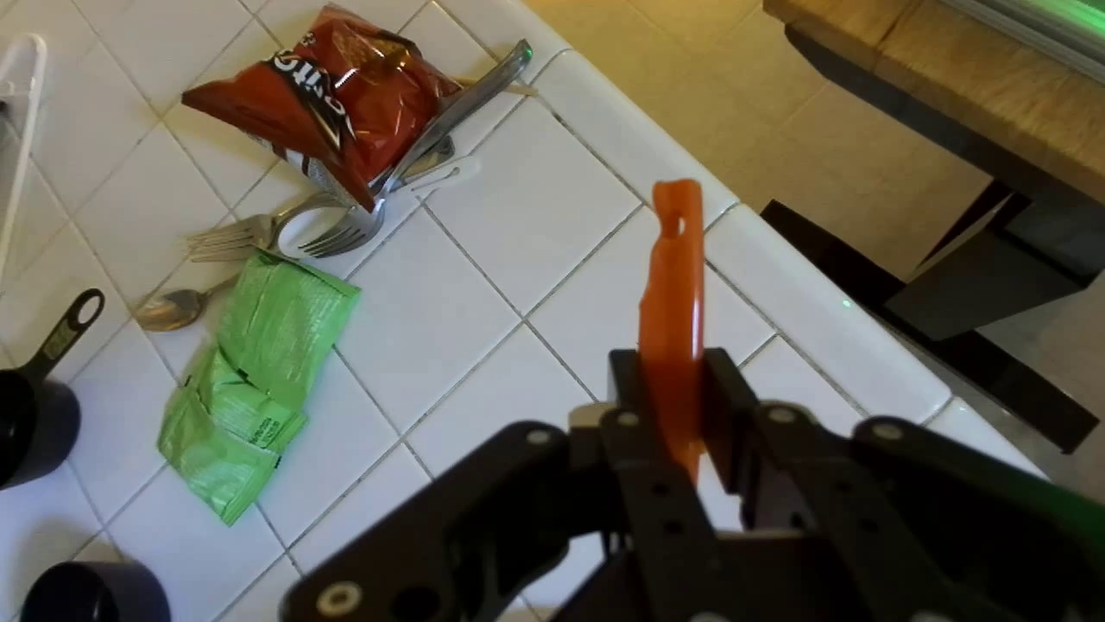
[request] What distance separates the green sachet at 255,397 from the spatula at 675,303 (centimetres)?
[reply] 36.4 centimetres
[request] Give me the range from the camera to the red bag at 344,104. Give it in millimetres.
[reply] 426 millimetres
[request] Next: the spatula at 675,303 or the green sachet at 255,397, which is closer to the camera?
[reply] The spatula
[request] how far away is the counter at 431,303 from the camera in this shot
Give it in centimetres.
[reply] 42.8 centimetres
